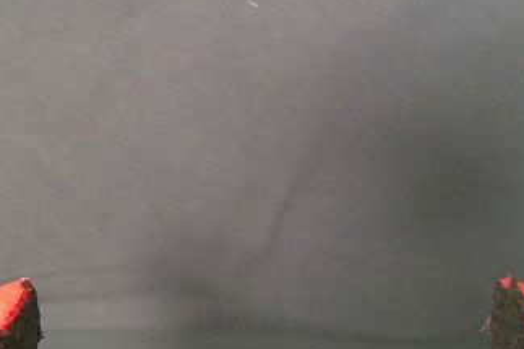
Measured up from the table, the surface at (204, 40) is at 0.0 cm.
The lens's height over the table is 14.6 cm.
